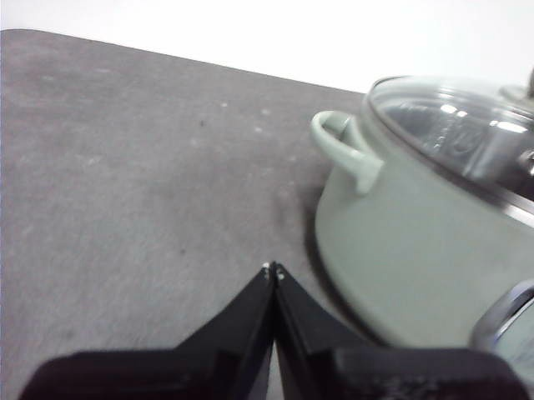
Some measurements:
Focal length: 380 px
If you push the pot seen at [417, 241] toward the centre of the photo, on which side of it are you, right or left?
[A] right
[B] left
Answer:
[A]
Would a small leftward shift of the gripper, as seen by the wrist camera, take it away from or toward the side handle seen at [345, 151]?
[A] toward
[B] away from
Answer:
[B]
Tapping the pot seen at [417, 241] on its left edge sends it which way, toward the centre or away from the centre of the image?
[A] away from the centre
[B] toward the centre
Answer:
[A]
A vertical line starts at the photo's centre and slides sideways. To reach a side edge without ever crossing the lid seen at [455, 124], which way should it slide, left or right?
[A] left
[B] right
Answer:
[A]
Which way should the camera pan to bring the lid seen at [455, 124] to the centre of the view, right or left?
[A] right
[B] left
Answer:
[A]
